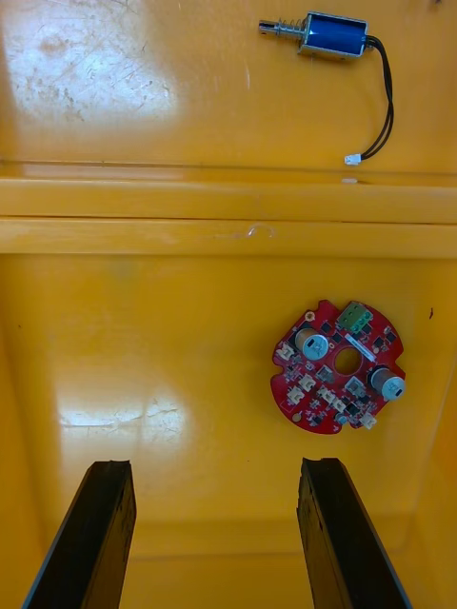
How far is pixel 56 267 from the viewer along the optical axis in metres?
0.222

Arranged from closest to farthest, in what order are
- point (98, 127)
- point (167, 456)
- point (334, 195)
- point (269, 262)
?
point (334, 195)
point (98, 127)
point (269, 262)
point (167, 456)

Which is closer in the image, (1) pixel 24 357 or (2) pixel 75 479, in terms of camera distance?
(1) pixel 24 357

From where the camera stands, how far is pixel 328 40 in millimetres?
179

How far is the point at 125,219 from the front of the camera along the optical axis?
0.153 m

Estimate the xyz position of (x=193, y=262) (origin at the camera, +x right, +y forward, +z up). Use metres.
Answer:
(-0.015, 0.225, 0.020)

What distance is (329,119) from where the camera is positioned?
202 millimetres

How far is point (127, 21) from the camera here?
184mm

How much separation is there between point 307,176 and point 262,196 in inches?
2.55

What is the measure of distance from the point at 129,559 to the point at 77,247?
0.280 meters

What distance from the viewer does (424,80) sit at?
7.78 inches

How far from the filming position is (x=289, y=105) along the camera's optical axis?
19.9 cm

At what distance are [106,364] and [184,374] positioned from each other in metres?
0.052

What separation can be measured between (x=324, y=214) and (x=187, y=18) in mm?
124

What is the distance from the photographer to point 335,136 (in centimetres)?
20.5

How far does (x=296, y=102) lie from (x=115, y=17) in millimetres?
100

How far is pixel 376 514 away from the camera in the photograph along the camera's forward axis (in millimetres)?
303

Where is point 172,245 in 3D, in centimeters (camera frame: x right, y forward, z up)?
(-1.9, 15.7, 2.1)

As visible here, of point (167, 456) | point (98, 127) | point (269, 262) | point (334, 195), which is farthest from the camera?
point (167, 456)

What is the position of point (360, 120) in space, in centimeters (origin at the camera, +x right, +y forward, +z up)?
(7.7, 20.3, 9.6)

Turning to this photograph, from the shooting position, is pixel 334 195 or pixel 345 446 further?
pixel 345 446

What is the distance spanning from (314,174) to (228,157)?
0.158 ft

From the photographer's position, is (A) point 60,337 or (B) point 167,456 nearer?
(A) point 60,337
